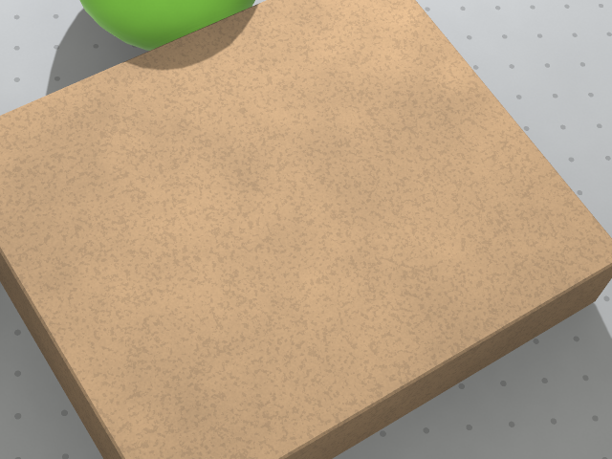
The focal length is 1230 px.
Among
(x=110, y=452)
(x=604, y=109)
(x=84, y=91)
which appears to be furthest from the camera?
(x=604, y=109)

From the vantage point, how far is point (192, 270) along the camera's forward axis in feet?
1.321

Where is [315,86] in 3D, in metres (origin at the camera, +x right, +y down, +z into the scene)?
(0.003, -0.051, 0.444)

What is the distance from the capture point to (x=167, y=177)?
419 millimetres

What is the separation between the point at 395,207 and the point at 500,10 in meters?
0.139

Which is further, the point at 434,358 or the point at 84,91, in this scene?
the point at 84,91

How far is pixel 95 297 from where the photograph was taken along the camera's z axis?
39.4cm

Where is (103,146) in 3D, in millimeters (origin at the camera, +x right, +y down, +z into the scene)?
(-69, -28, 422)

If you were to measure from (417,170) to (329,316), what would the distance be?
0.066 metres

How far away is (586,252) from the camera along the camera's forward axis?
16.63 inches

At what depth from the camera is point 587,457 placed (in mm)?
426

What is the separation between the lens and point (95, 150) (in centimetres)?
42.1

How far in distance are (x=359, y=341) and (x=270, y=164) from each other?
7.2 cm

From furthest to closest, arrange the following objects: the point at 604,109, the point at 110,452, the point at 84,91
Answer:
the point at 604,109 > the point at 84,91 > the point at 110,452

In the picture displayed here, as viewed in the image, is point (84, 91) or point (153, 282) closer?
point (153, 282)

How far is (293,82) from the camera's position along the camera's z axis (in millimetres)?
444

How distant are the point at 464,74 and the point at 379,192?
0.205 feet

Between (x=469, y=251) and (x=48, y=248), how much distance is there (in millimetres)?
140

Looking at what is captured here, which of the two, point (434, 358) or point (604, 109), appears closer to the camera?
point (434, 358)

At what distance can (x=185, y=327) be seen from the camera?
392 mm

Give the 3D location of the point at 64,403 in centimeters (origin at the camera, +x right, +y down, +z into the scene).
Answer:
(-8.1, 5.8, 41.4)

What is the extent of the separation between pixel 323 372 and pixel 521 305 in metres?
0.072

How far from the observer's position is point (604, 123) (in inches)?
19.54
